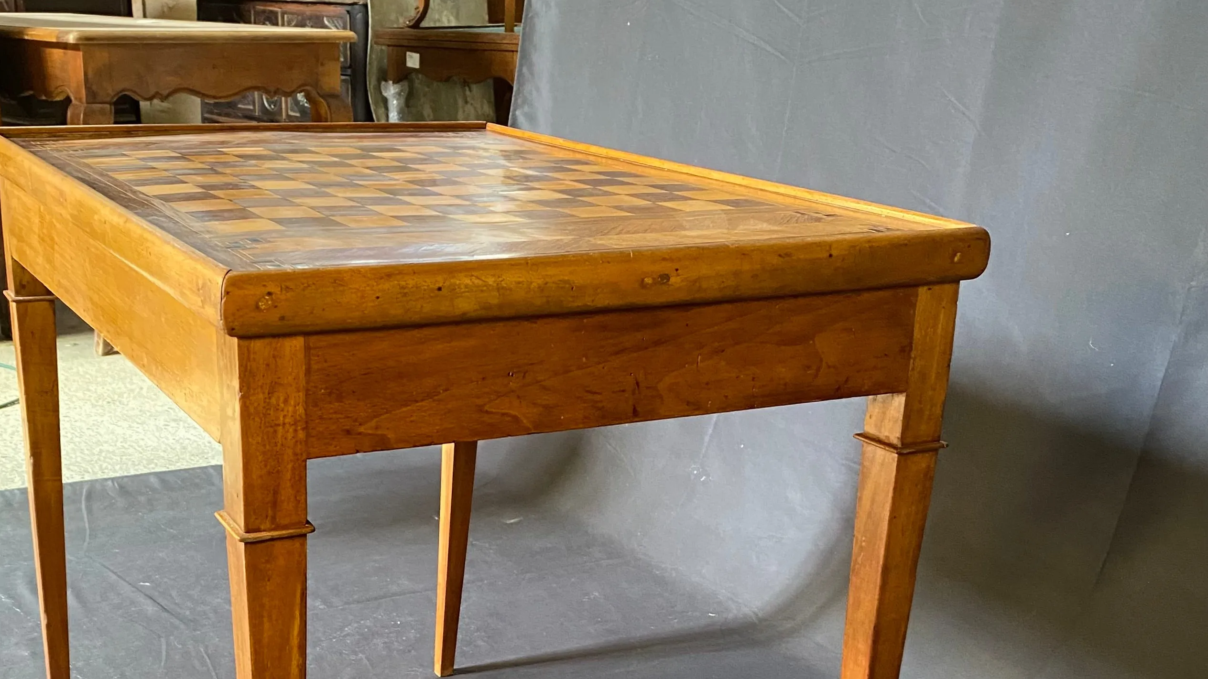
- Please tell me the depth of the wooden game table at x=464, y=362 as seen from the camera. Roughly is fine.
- 185 centimetres
